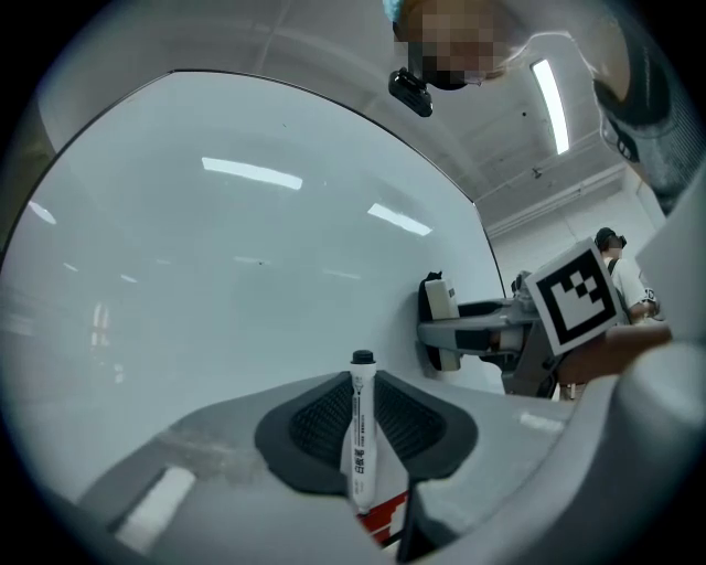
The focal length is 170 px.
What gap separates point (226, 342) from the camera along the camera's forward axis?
4.05 inches

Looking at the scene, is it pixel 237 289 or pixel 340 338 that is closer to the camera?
pixel 237 289

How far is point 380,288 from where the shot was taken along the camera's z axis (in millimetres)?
189

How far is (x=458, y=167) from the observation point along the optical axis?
1.423 m

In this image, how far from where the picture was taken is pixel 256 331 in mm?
116

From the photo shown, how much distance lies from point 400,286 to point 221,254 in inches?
7.68

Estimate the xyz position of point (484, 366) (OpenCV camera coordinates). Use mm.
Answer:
(283, 180, 287)

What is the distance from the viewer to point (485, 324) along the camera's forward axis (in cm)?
12.7

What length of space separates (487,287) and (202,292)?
0.561 m

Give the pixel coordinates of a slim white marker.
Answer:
(361, 441)

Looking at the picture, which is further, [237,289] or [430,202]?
[430,202]

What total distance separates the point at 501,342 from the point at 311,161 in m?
0.301

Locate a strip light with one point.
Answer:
[549, 104]

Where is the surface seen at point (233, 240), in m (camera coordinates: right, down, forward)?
(-0.105, -0.039, 0.123)

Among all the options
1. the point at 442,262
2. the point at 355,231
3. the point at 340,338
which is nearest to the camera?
the point at 340,338

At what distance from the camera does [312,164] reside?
0.618 ft

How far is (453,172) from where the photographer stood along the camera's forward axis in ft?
4.957

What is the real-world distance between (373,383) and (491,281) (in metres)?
0.526

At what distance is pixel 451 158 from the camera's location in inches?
53.71
